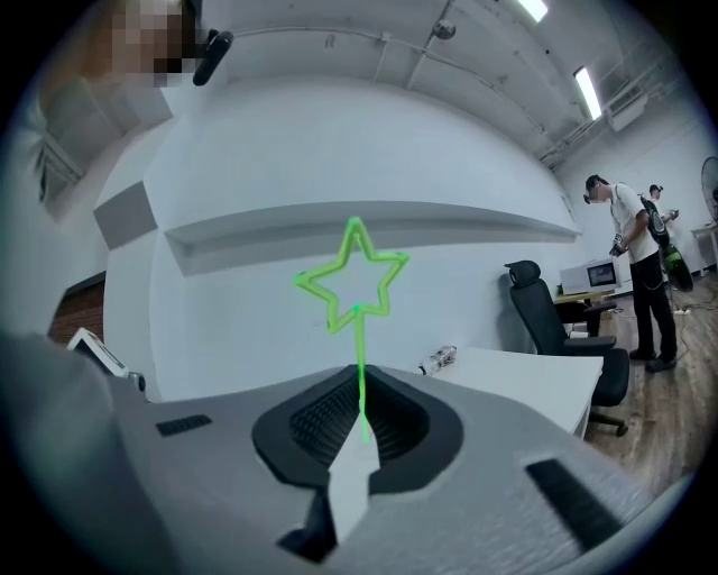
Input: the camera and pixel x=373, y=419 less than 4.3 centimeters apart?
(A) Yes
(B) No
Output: B
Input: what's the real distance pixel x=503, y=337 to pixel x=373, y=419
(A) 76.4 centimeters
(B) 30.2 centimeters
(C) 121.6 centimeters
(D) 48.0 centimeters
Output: C
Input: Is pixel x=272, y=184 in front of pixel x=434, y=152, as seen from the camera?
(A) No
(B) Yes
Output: B
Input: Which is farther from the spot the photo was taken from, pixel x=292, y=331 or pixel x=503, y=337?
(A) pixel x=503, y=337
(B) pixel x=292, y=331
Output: A
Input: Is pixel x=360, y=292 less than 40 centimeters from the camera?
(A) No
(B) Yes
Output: A
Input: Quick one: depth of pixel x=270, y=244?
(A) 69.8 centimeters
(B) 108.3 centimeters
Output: A
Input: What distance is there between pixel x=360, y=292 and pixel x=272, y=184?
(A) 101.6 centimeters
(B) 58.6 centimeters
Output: B
